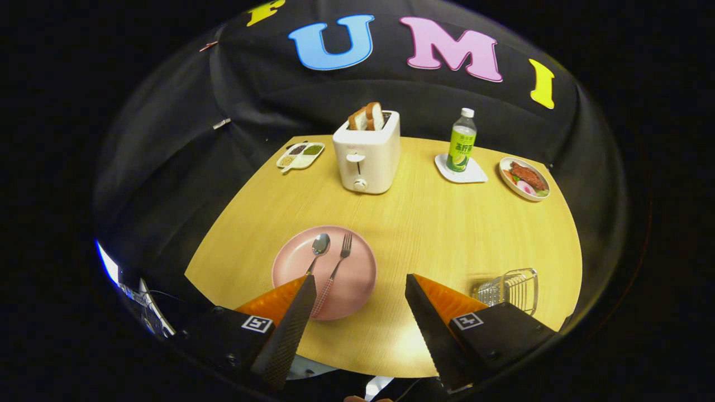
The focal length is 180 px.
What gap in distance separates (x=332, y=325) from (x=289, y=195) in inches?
15.33

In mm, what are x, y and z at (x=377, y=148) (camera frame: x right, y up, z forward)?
(31, 134, 340)

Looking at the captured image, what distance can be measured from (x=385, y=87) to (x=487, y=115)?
0.408 m

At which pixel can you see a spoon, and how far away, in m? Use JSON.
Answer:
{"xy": [319, 247], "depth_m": 0.347}

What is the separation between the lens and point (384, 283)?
29.6 centimetres

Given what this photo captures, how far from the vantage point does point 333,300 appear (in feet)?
0.908

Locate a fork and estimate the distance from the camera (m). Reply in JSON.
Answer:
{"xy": [338, 263], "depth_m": 0.325}

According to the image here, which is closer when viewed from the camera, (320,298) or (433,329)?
(433,329)

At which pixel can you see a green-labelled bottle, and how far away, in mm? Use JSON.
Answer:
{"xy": [462, 142], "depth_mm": 369}

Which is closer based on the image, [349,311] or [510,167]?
[349,311]

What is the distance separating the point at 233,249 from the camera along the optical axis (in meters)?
0.372

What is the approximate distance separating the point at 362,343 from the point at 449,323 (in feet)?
0.792

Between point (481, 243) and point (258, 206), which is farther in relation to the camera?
point (258, 206)

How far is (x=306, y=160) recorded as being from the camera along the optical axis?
1.896ft

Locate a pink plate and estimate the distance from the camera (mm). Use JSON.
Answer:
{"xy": [352, 282], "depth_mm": 298}

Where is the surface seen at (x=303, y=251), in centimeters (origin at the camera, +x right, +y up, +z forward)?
(-12.0, -10.0, 34.8)

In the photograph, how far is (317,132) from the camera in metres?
0.776

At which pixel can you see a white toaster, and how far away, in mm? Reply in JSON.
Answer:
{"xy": [367, 156], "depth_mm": 355}

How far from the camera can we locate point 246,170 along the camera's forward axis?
87.9 cm

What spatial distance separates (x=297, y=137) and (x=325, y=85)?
33.2 cm

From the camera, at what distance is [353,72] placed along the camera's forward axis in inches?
19.24

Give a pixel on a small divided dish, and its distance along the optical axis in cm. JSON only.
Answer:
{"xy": [300, 154], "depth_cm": 61.2}

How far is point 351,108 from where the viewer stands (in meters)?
0.636
